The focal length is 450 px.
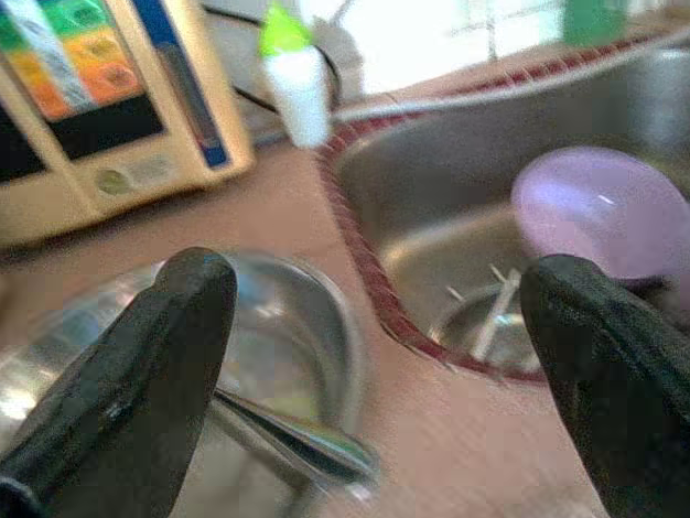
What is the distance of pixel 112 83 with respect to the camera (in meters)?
0.294

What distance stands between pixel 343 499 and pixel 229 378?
8.2 cm

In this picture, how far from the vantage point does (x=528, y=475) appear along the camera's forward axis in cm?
14.7

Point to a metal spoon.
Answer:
(295, 433)

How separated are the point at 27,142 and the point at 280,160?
190 mm

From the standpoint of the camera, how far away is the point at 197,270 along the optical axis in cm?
8.7

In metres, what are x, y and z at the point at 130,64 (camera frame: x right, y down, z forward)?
(-0.142, -0.129, 0.291)

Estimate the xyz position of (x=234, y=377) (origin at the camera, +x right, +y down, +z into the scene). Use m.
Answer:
(-0.052, 0.056, 0.210)

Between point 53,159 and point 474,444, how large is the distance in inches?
12.76

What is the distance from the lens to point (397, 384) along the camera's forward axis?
0.188 metres

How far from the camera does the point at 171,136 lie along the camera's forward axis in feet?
1.052

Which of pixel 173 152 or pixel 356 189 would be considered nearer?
pixel 173 152

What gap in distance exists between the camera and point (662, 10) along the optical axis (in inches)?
19.54

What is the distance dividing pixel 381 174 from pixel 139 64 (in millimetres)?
230

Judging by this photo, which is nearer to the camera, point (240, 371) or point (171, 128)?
point (240, 371)

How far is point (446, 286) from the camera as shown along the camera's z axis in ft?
1.417

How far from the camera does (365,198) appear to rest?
421mm

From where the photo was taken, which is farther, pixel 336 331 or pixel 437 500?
pixel 336 331
